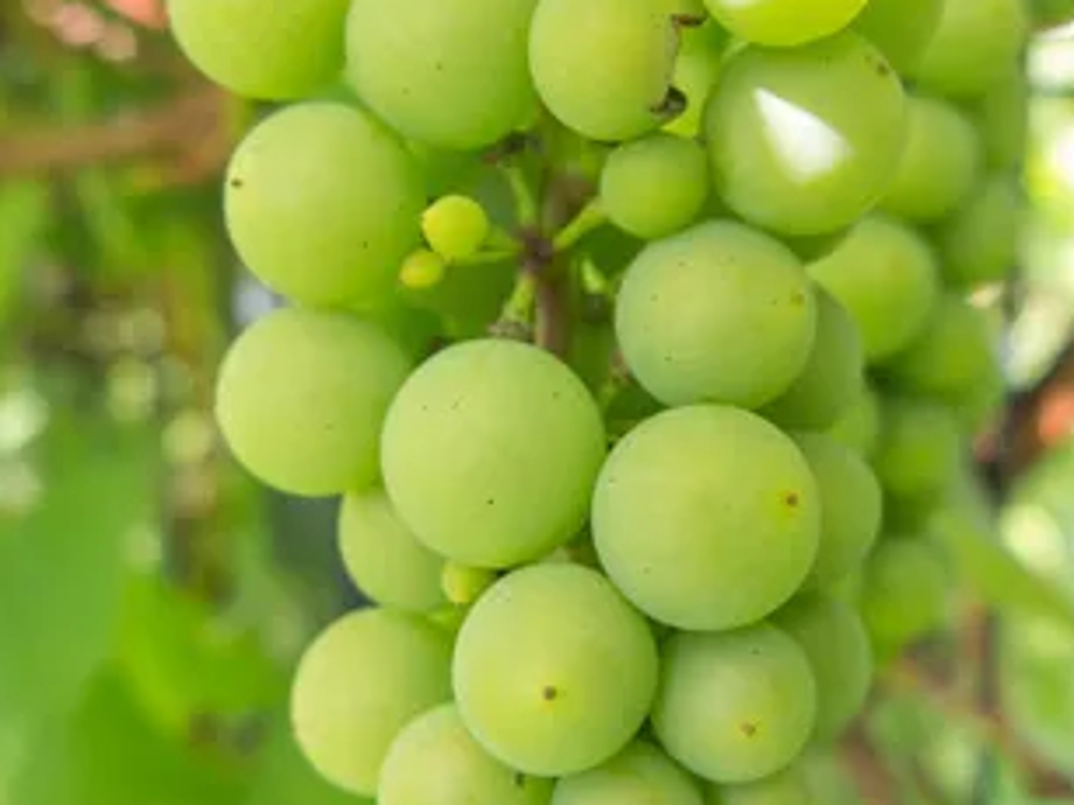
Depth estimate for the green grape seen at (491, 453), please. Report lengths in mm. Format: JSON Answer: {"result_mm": 155}
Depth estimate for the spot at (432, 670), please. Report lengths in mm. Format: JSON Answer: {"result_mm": 177}
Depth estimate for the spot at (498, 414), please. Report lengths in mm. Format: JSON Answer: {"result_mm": 156}
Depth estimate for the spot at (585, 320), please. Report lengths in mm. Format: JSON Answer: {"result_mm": 177}
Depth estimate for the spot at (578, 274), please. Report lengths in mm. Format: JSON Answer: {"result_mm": 177}
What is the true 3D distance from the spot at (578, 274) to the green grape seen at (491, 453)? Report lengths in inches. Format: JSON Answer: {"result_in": 1}
